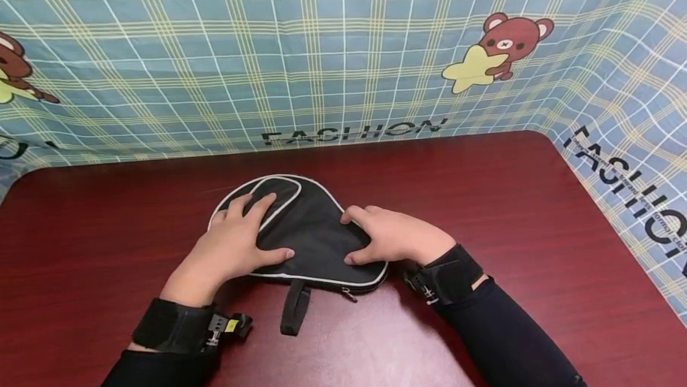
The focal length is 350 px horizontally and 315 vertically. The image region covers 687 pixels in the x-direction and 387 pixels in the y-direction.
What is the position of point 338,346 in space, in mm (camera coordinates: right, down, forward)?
(-6, 219, 455)

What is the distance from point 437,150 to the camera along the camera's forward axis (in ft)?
2.361

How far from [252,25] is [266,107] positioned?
142mm

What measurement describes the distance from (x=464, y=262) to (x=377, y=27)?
0.329 meters

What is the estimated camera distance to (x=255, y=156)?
0.750m

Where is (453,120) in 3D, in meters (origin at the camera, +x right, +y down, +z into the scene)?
(0.206, -0.151, 0.644)

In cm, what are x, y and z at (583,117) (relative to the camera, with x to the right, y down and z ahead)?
(44.8, -15.7, 61.7)

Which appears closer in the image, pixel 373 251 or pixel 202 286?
pixel 202 286

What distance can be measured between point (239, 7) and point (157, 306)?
1.158ft

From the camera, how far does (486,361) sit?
378mm

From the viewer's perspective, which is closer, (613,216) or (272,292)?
(272,292)

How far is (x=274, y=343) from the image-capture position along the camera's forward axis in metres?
0.462

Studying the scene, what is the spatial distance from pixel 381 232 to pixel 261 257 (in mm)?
158

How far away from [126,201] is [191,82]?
292mm

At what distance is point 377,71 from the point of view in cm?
48.9

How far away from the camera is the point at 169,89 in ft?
1.573

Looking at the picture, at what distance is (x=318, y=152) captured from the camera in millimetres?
748

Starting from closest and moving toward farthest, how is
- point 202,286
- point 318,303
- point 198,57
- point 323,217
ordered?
point 202,286
point 198,57
point 318,303
point 323,217

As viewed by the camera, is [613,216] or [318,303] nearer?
[318,303]

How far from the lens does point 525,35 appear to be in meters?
0.467

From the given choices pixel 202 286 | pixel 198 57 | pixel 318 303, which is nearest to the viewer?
pixel 202 286

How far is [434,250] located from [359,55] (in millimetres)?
293

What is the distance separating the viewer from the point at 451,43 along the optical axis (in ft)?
1.535
